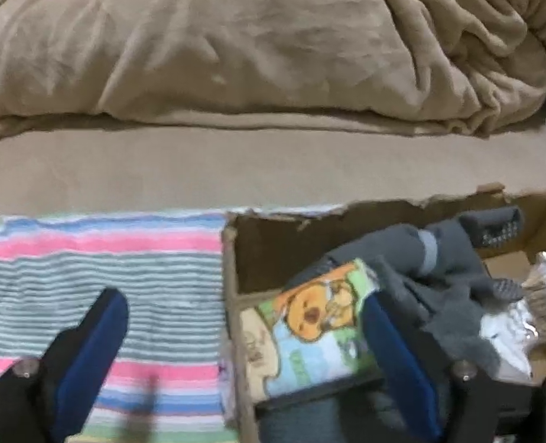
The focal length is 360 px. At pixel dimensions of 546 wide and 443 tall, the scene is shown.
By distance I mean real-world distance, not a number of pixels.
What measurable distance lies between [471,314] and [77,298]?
0.719ft

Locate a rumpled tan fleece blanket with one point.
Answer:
(244, 16)

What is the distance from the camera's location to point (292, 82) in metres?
0.340

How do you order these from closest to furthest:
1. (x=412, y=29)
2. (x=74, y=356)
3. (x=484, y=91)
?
(x=74, y=356) < (x=412, y=29) < (x=484, y=91)

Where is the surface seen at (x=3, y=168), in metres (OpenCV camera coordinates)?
(-0.262, -0.049, 0.280)

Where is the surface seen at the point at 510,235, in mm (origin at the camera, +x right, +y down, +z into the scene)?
(132, 10, 170)

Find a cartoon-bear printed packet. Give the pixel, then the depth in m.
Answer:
(315, 328), 0.136 m

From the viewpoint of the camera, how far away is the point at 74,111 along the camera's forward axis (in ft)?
1.070

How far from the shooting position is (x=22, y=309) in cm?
18.6

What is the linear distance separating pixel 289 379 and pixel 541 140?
60.5 centimetres

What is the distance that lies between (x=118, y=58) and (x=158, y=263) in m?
0.201

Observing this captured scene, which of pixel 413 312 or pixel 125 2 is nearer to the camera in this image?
pixel 413 312

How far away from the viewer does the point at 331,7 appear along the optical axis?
309 mm

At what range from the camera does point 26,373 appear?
6.6 centimetres

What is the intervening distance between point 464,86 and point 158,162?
0.365m

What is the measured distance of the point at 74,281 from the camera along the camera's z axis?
0.192 metres

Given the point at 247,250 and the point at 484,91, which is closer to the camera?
the point at 247,250

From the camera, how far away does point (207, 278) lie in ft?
0.691

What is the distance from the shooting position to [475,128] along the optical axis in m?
0.429
